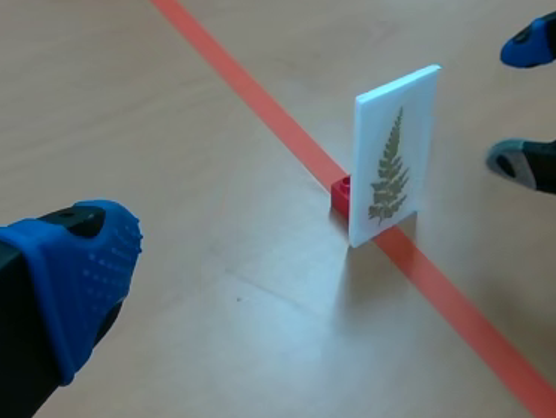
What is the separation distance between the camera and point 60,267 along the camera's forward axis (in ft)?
0.301

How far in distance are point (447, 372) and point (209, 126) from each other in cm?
23.8

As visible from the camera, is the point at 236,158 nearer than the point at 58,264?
No

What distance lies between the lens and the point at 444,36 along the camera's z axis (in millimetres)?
500

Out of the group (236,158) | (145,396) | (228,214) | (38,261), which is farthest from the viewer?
(236,158)

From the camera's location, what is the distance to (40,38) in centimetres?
50.0

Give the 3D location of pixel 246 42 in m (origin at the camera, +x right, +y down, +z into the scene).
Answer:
(-0.026, -0.140, 0.494)

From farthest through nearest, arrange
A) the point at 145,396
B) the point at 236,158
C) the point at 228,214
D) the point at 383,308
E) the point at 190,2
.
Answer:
1. the point at 190,2
2. the point at 236,158
3. the point at 228,214
4. the point at 383,308
5. the point at 145,396

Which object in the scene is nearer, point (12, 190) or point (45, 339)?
point (45, 339)

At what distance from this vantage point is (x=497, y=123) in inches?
17.02

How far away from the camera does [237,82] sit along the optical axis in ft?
1.515

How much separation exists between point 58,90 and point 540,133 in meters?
0.366

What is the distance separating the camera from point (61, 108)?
446 mm

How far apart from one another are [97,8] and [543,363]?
1.494ft

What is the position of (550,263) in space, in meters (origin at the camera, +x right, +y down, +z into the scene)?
(0.170, 0.034, 0.353)

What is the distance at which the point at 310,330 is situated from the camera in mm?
330

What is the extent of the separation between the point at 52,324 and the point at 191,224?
0.939 ft

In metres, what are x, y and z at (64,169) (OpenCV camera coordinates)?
(-0.143, -0.027, 0.407)

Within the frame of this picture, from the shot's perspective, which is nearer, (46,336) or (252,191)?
(46,336)

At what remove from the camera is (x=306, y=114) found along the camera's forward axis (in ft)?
1.441

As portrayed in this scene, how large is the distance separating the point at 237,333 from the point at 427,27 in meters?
0.329

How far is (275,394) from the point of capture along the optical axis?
0.308 metres

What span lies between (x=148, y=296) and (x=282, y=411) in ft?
0.338
